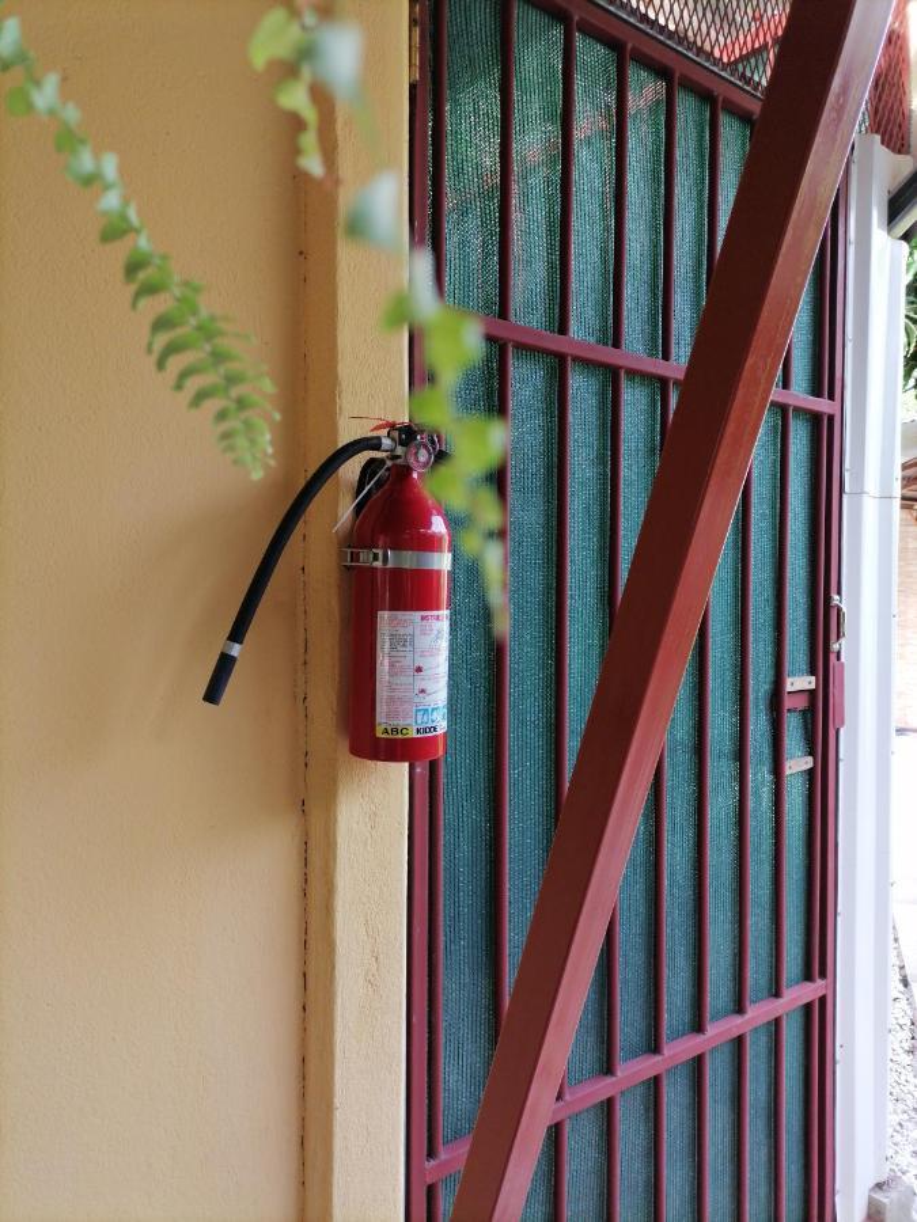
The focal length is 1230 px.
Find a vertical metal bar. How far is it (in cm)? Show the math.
Position in the image: (438, 770)
Opposite edges: (438, 0), (438, 1217)
Size in the image = 1217 − 0 = 1217 px
True size ≈ 157.3 cm
Distance from the camera = focal length × true size ÷ size in the image = 1230 × 157.3 ÷ 1217 = 159.0 cm
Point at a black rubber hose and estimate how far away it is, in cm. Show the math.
Position in the image: (275, 557)
Opposite edges: (204, 698), (359, 437)
Size in the image = √((359 − 204)² + (698 − 437)²) = 304 px
True size ≈ 33.5 cm
Distance from the camera = focal length × true size ÷ size in the image = 1230 × 33.5 ÷ 304 = 135.5 cm
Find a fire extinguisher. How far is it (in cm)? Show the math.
Position in the image: (381, 599)
Opposite edges: (378, 436), (383, 759)
Size in the image = √((383 − 378)² + (759 − 436)²) = 323 px
True size ≈ 37.1 cm
Distance from the camera = focal length × true size ÷ size in the image = 1230 × 37.1 ÷ 323 = 141.3 cm
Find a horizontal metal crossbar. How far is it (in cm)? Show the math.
Position in the image: (648, 1066)
Opposite edges: (425, 1172), (825, 982)
Size in the image = √((825 − 425)² + (1172 − 982)²) = 443 px
True size ≈ 68.0 cm
Distance from the camera = focal length × true size ÷ size in the image = 1230 × 68.0 ÷ 443 = 188.8 cm
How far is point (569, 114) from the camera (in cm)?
170.1
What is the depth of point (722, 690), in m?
2.001
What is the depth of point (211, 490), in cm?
139.4
